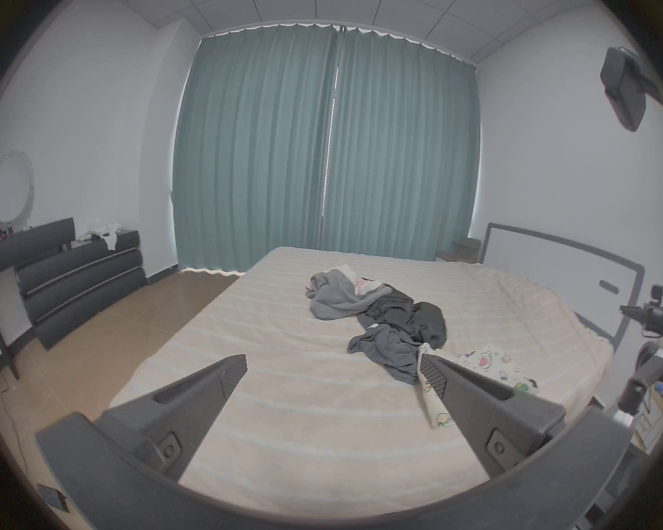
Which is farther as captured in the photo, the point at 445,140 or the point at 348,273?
the point at 445,140

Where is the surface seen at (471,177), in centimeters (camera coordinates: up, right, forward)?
(97.8, 155.1, 163.6)

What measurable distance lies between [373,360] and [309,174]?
5.374ft

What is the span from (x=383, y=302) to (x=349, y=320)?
0.13m

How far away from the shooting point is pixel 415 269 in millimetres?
1258

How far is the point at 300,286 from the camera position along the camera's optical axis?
2.717ft

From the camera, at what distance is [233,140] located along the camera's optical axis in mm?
1473

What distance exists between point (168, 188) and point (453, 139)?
10.027 ft

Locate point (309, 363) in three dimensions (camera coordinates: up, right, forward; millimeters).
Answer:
(-232, -52, 405)

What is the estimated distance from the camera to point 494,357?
345 millimetres

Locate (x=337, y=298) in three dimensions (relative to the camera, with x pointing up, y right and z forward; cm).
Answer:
(-10.9, 1.8, 59.6)

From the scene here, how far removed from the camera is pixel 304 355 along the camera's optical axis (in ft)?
1.41

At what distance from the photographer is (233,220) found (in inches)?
67.91

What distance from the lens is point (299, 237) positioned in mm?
1789

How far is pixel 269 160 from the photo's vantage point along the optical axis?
1.56 m

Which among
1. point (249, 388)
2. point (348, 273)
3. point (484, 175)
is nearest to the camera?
point (249, 388)

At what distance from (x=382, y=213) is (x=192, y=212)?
1.97m

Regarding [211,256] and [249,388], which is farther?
[211,256]

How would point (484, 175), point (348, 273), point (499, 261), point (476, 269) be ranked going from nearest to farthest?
point (348, 273) → point (476, 269) → point (499, 261) → point (484, 175)

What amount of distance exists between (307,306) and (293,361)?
26.7cm

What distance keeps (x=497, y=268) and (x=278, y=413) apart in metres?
1.57

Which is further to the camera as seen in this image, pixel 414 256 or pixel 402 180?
pixel 414 256

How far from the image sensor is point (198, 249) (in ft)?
5.84
